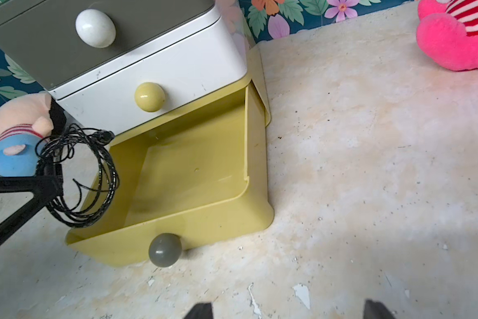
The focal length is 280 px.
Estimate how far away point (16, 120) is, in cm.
51.2
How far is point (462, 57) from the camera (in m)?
0.283
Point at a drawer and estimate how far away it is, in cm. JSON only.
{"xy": [199, 64], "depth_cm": 28.4}
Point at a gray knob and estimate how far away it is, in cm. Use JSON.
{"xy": [166, 244], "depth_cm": 25.3}
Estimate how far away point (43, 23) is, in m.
0.245
